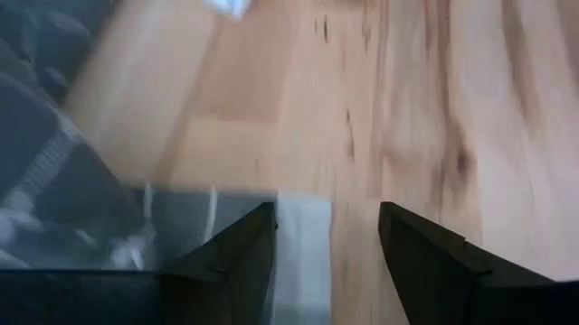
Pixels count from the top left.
i need the depth for the surface at [311, 215]
In centimeters, please. 12.1 centimeters
How much distance separates the camera from the surface at [532, 247]? In centimeters, please. 11.1 centimeters
From the surface at [216, 259], how far is the surface at [420, 144]? In centimeters, please. 10.4 centimeters
Tell me the distance from the viewpoint to the surface at [478, 226]. In centimeters, please. 11.5 centimeters
From the surface at [478, 226], how far is the surface at [335, 131]? In centimeters, please. 7.0 centimeters
Checking: how far is the surface at [216, 259] from my camera right now? In centimeters, please. 6.4 centimeters
I'd like the distance from the camera to the surface at [420, 144]. In centimeters, please. 13.1 centimeters
How far away from the viewer does the surface at [408, 84] sit? In centimeters, please. 14.4 centimeters
